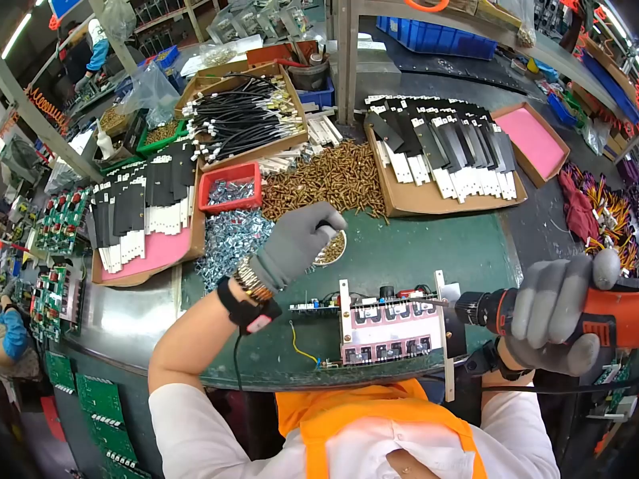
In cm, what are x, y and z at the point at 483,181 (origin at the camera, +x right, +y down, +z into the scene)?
(43.0, -14.8, 52.3)

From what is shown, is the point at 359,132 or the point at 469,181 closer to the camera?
the point at 469,181

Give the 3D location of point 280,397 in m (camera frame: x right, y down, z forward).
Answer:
(-0.095, 0.395, 0.516)

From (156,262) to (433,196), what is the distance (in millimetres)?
682

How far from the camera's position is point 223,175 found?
1.790ft

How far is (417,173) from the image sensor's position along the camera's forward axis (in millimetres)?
546

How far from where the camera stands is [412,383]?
0.488m

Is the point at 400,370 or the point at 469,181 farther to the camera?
the point at 469,181

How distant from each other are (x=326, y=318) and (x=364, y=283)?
4.03 inches

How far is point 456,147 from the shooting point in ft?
1.693

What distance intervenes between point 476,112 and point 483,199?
0.967 feet

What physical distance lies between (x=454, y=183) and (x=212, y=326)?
1.901 ft

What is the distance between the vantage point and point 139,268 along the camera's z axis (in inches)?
19.61

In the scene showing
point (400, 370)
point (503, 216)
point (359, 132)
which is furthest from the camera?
point (359, 132)

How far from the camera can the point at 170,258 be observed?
496 mm

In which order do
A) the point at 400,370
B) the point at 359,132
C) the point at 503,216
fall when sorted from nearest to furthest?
the point at 400,370, the point at 503,216, the point at 359,132

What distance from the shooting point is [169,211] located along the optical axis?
0.524 m

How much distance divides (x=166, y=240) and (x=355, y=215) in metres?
0.452

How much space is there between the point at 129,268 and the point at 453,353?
0.739 meters

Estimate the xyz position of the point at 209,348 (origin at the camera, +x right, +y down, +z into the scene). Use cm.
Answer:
(-14.5, 14.7, 27.9)

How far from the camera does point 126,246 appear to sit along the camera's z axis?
1.671ft

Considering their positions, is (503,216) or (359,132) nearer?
(503,216)

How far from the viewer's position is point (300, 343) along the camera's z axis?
443 millimetres
